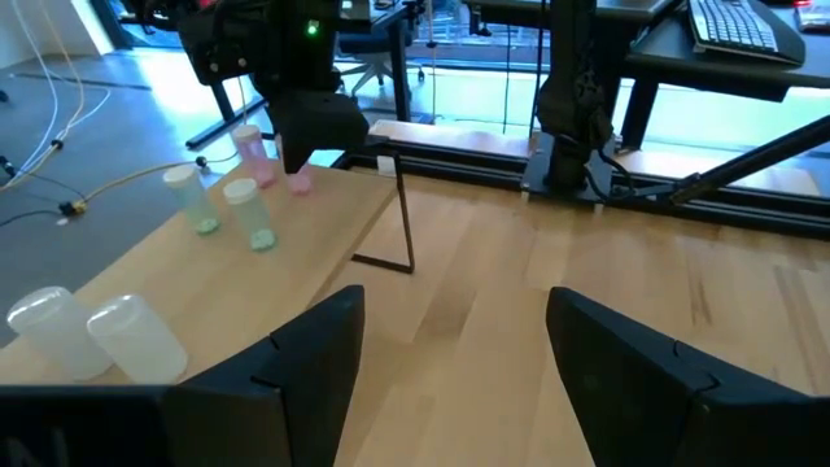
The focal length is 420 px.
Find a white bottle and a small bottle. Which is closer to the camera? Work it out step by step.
White bottle: at (47, 317), depth ≈ 25.1 cm
Small bottle: at (240, 190), depth ≈ 33.6 cm
Compare the depths: 25.1 < 33.6
Closer to the camera: white bottle
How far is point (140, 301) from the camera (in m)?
0.254
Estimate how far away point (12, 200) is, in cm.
227.4
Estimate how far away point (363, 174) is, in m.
0.451
